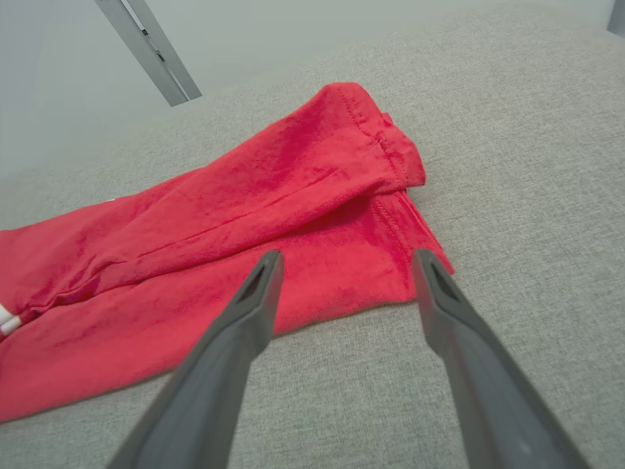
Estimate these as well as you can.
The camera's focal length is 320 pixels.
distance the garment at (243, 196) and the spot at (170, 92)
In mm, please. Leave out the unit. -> 651
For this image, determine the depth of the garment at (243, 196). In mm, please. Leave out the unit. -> 205
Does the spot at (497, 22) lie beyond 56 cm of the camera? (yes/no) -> No.
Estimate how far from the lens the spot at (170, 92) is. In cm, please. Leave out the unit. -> 72.2
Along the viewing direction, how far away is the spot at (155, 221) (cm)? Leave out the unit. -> 20.8
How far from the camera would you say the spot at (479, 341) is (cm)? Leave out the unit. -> 6.9
